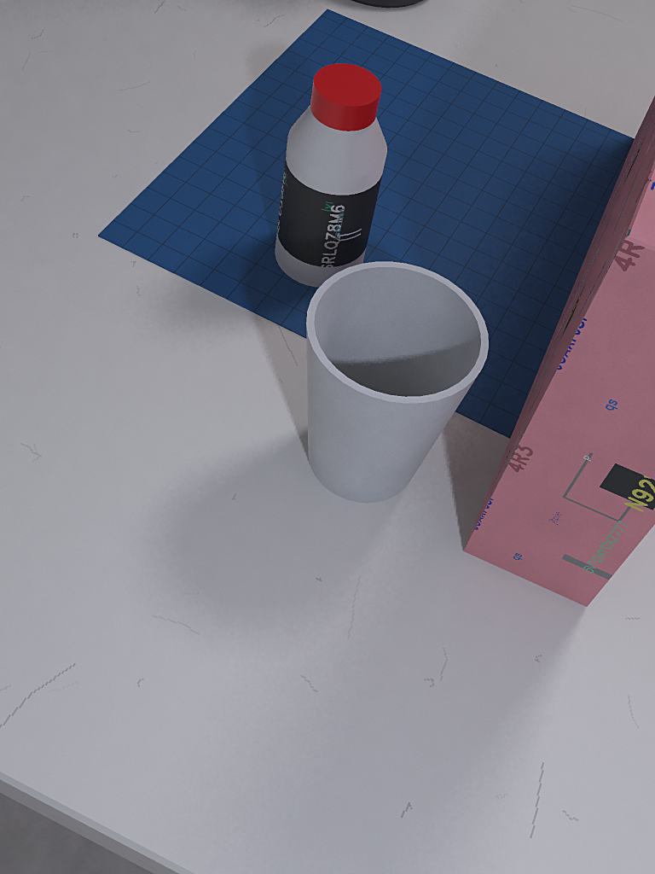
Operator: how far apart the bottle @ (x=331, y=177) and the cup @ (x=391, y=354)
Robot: 0.087 metres
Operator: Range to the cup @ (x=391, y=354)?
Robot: 0.423 metres
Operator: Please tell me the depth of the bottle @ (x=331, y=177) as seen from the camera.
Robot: 0.438 metres
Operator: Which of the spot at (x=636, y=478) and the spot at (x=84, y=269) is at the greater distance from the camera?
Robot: the spot at (x=84, y=269)
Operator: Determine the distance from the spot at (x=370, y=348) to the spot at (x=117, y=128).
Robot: 0.230 metres
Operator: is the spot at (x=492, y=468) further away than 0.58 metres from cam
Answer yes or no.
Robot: no
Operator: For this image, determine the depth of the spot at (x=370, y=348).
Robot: 0.421 metres
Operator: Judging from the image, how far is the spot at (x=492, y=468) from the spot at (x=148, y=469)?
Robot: 0.156 metres
